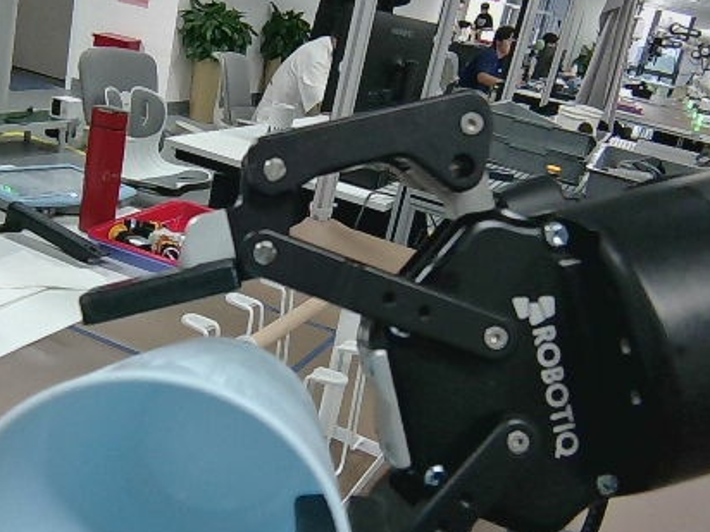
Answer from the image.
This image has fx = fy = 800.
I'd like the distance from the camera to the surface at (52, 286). about 112.8 centimetres
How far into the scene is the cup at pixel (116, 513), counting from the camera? about 19.2 centimetres
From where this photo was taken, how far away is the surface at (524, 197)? about 20.9 centimetres
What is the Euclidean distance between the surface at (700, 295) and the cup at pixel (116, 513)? about 14.5 centimetres
